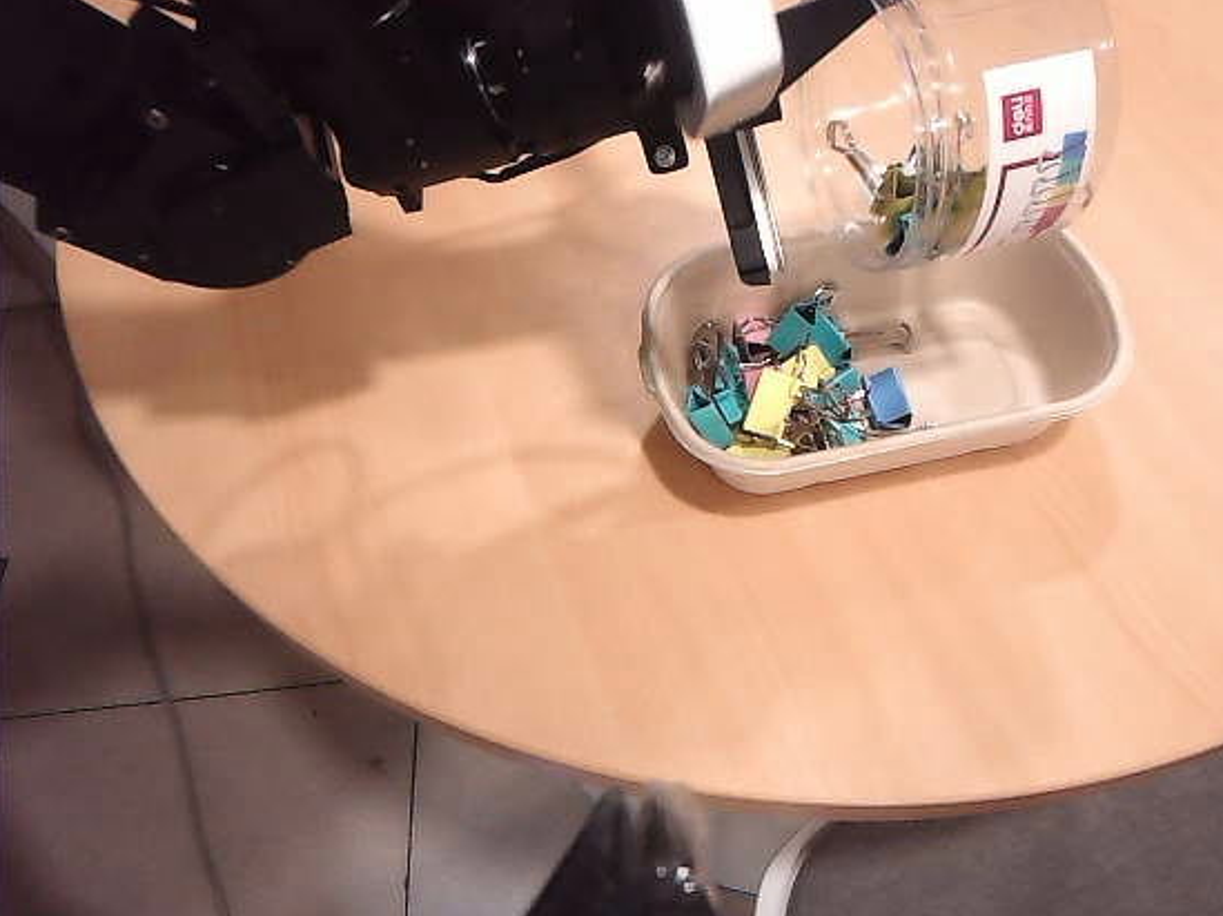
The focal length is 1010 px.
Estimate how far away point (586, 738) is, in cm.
36.4
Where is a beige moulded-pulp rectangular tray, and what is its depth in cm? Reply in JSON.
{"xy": [1016, 326], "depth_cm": 45.4}
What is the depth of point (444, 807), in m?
1.08
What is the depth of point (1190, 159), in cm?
52.4
